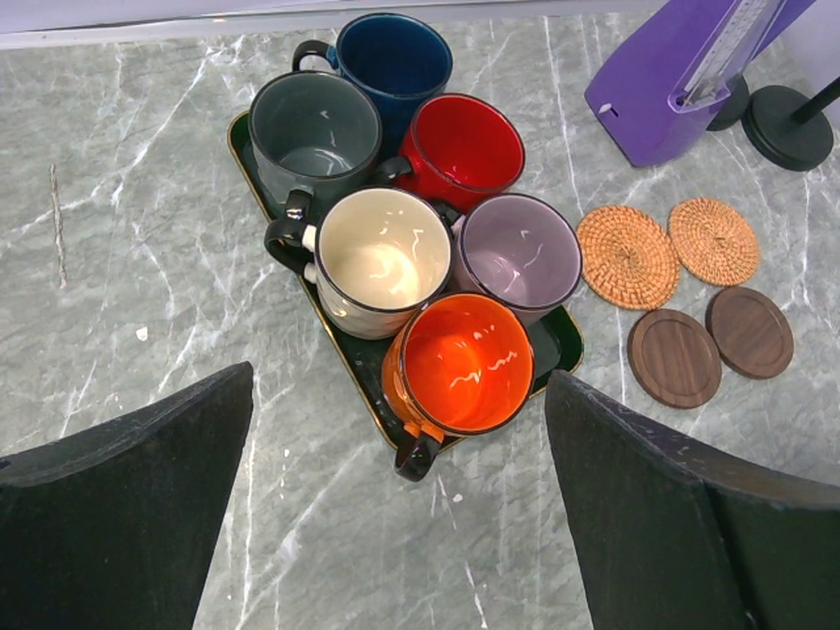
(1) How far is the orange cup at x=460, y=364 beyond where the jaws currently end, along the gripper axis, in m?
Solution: approx. 0.142 meters
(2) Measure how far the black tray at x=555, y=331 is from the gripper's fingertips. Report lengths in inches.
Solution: approx. 12.0 inches
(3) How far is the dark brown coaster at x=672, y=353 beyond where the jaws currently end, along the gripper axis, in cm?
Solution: approx. 18.3 centimeters
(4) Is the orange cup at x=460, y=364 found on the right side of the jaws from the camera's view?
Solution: yep
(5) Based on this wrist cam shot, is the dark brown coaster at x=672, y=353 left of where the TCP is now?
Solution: nope
